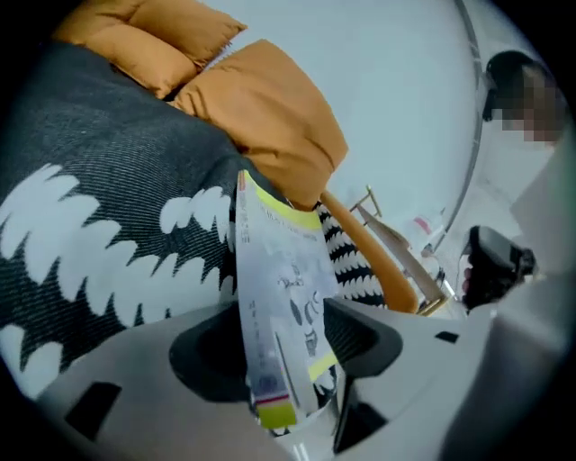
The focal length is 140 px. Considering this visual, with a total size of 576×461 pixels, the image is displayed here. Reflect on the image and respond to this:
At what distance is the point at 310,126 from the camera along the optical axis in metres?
0.343

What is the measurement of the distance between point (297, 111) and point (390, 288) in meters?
0.522

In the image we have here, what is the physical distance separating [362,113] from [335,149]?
1.229 feet

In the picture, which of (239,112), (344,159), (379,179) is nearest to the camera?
(239,112)

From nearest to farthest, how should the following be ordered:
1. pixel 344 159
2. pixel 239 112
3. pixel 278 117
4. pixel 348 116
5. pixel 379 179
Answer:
1. pixel 239 112
2. pixel 278 117
3. pixel 348 116
4. pixel 344 159
5. pixel 379 179

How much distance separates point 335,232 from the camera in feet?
1.254

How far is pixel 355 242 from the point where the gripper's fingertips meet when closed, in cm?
30.9

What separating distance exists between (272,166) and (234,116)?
0.156 m

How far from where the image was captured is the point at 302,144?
0.360 m

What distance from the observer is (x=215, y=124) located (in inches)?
9.24

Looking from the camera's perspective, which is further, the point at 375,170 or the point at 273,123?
the point at 375,170

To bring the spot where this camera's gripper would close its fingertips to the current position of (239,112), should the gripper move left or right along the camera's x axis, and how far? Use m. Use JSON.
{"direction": "left", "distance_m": 0.121}

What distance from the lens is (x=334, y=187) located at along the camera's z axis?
0.803m

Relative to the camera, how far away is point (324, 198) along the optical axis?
53.4 centimetres

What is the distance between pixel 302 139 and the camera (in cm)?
35.5

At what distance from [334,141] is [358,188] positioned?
0.547 meters

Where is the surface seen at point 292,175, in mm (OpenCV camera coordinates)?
(15, -165, 376)

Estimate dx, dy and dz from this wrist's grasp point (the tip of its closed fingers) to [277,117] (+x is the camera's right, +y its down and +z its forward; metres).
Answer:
(-0.034, -0.357, 0.186)

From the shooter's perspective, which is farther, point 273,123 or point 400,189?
point 400,189

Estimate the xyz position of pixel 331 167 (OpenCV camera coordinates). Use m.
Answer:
(0.165, -0.243, 0.466)

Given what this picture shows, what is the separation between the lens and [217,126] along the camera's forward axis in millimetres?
238

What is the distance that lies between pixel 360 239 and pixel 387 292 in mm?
156

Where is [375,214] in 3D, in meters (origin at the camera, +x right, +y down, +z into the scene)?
(0.670, -0.131, 0.922)

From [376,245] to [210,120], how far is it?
0.522 m

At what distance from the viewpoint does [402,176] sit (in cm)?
85.6

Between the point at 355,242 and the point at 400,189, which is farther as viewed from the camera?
the point at 400,189
